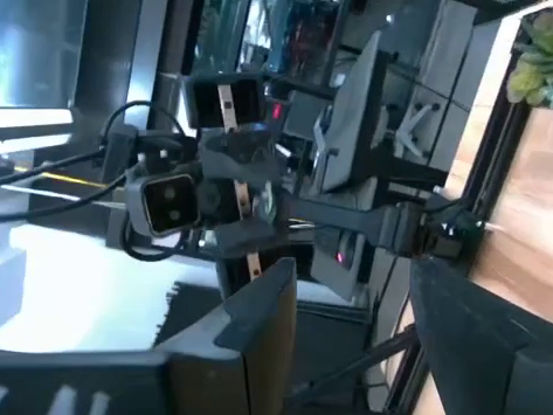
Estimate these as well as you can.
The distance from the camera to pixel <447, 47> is 2984 mm.
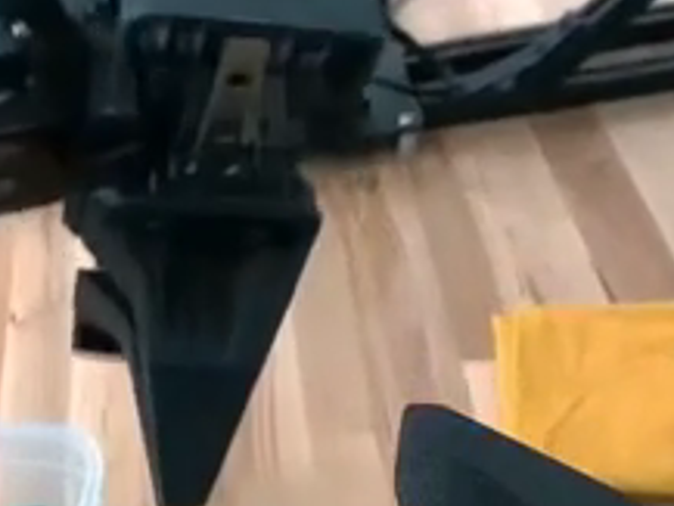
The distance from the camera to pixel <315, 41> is 226 mm.
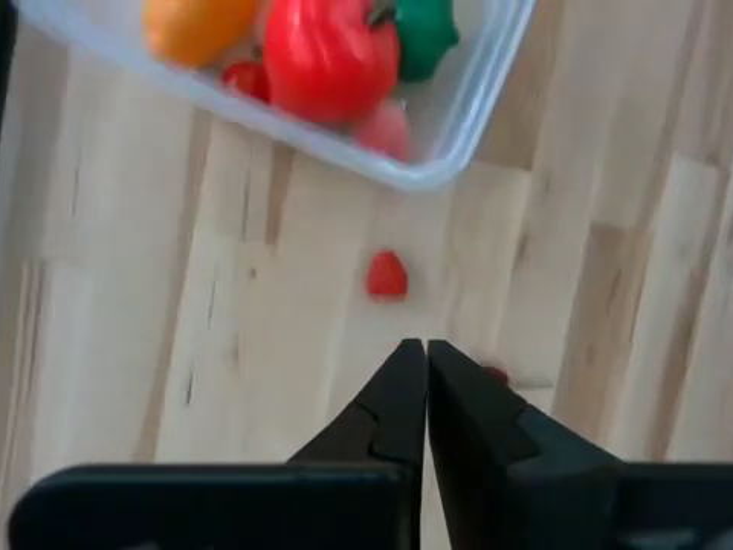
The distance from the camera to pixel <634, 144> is 289 mm.
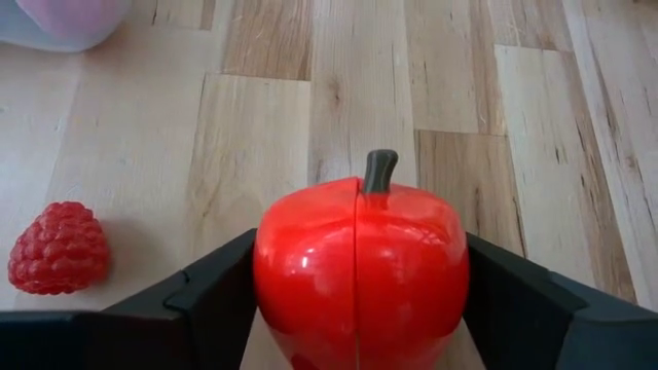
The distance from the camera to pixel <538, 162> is 142 mm.
